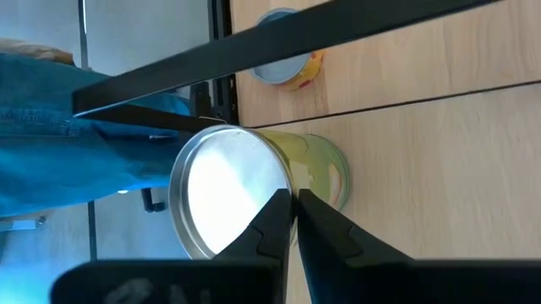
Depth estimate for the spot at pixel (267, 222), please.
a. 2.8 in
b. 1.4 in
a.

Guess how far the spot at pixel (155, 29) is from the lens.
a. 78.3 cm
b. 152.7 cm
b.

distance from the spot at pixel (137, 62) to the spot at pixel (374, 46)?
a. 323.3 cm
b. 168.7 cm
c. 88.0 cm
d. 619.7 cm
b.

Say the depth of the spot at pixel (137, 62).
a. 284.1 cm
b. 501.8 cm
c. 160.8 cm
c.

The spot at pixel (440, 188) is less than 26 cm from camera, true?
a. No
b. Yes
b.

